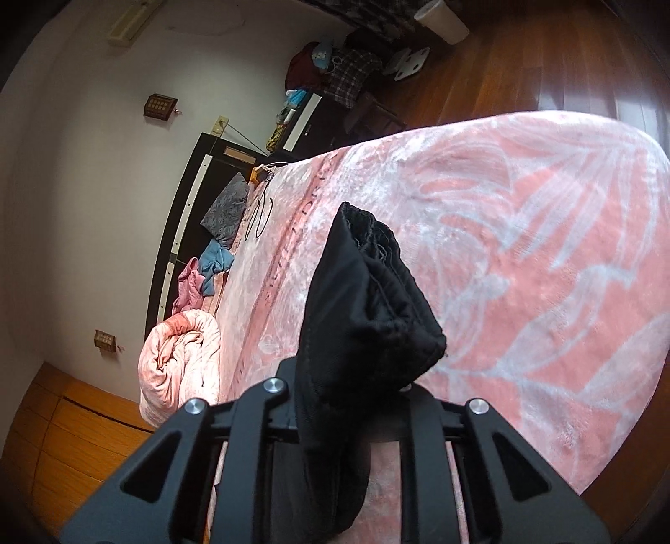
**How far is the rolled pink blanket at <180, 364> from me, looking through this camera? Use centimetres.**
89 cm from the camera.

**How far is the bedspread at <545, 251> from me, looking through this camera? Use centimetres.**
11 cm from the camera.

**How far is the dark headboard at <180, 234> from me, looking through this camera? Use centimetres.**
170 cm from the camera.

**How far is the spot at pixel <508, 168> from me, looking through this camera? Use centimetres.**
15 cm from the camera.

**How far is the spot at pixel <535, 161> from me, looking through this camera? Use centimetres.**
13 cm from the camera.

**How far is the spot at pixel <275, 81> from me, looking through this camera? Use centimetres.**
156 cm from the camera.

